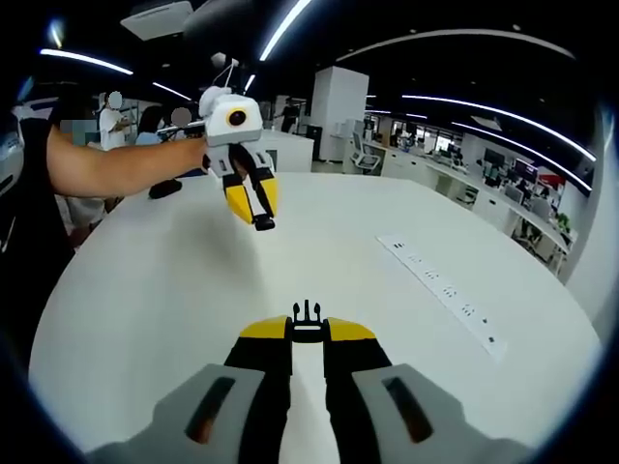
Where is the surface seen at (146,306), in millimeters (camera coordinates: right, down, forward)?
(-185, 85, 168)

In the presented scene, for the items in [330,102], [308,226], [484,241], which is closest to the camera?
[308,226]

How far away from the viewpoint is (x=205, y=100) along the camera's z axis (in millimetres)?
222

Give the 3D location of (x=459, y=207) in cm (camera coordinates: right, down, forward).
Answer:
(60.0, -9.8, 65.0)

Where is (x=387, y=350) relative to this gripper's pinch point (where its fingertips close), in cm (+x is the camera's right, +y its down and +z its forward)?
(6.6, 6.2, 4.0)

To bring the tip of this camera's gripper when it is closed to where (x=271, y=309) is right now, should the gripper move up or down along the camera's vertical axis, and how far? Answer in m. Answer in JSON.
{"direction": "down", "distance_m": 0.027}

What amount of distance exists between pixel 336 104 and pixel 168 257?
16.034ft

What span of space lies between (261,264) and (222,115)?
204 millimetres

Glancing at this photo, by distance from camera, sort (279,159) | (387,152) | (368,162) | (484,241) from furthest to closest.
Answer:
(368,162) → (387,152) → (279,159) → (484,241)

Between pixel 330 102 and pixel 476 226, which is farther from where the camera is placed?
pixel 330 102

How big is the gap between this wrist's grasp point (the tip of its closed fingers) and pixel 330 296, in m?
0.10

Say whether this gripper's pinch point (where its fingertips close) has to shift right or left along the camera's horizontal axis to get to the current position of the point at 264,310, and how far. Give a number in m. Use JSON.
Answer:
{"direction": "left", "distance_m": 0.058}

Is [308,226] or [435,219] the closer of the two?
[308,226]

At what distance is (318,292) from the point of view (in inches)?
9.20

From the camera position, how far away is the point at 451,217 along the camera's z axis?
521 millimetres

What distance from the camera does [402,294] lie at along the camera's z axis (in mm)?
239

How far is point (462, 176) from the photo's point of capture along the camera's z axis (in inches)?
78.20

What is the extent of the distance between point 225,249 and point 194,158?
0.520 ft

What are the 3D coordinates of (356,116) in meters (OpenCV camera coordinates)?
(1.149, -2.785, 4.291)

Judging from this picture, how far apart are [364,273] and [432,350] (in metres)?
0.14

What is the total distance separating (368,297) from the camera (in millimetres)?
233

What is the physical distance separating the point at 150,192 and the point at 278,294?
460mm

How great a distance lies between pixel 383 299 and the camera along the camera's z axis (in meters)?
0.23

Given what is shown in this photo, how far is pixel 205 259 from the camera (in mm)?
259

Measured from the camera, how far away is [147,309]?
0.17m

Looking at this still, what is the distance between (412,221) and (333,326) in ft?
1.39

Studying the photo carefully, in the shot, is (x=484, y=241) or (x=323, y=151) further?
(x=323, y=151)
